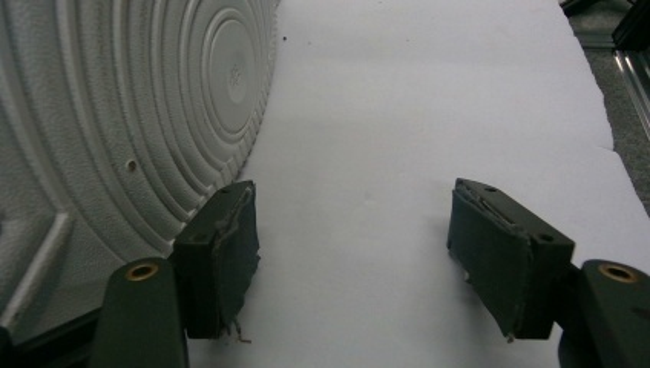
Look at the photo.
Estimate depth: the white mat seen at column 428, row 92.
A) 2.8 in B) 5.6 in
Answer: B)
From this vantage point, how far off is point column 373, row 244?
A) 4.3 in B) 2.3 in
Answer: A)
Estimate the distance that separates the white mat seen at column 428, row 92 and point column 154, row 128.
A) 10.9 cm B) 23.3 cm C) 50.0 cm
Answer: A)
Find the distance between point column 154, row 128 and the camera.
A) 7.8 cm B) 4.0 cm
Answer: A)
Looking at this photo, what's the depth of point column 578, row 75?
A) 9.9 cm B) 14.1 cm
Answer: B)
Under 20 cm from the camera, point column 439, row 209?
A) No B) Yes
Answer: B)
